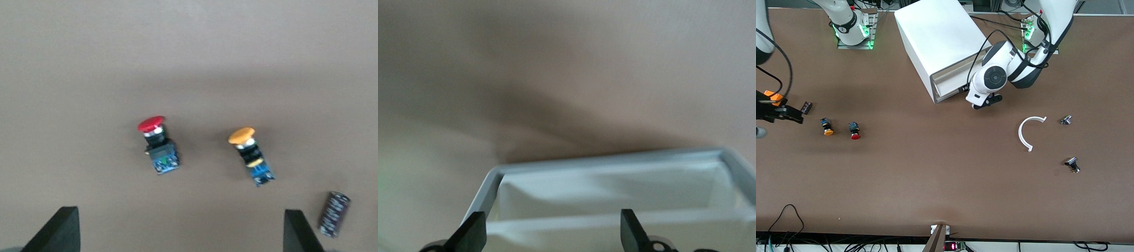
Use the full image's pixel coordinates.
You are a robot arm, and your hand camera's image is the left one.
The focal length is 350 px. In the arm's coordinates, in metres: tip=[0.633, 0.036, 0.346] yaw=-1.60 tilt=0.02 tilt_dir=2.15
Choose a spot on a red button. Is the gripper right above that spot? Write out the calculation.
Red button: pixel (156, 143)
Spot straight below the gripper: (202, 101)
Gap right in the picture ≈ -0.065 m
Gap up in the picture ≈ -0.056 m
Picture right, in the arm's axes = (cos(yaw), sin(yaw)) = (cos(-1.60), sin(-1.60)) = (-0.029, -1.000)
Picture up, in the arm's axes = (-sin(yaw), cos(yaw)) = (1.000, -0.029)
Move = gap right × picture right + gap up × picture up = -0.065 × (-0.029, -1.000) + (-0.056) × (1.000, -0.029) = (-0.054, 0.067) m
New position = tip + move = (0.633, 0.036) + (-0.054, 0.067) = (0.579, 0.103) m
Length of the move = √((-0.054)² + 0.067²) = 0.086 m
Lined up (within 0.02 m)? 0.086 ≥ 0.02, so no
